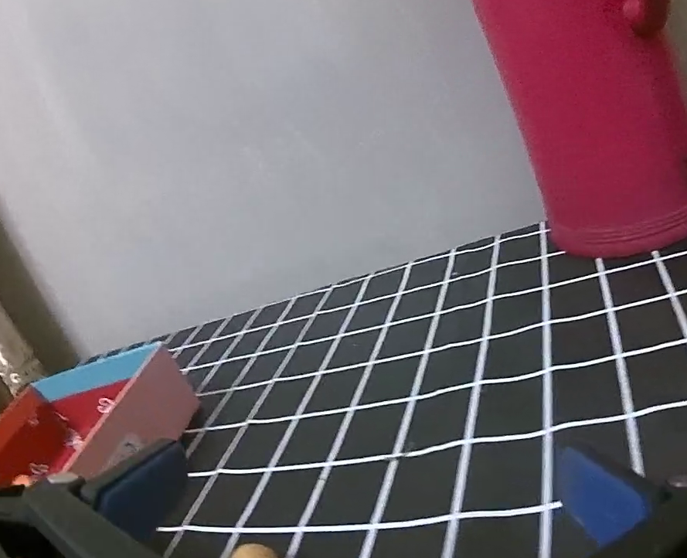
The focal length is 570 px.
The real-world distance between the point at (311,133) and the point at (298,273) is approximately 14.3 cm.
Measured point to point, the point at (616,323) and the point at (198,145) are 42.1 cm apart.
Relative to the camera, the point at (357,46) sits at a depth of 46.3 cm.
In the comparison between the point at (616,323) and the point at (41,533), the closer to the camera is the point at (41,533).
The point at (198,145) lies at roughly 54.7 cm from the camera.
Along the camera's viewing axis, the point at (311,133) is 50.9 cm out.
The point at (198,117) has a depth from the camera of 53.4 cm.
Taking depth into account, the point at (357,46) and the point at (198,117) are 17.3 cm apart.
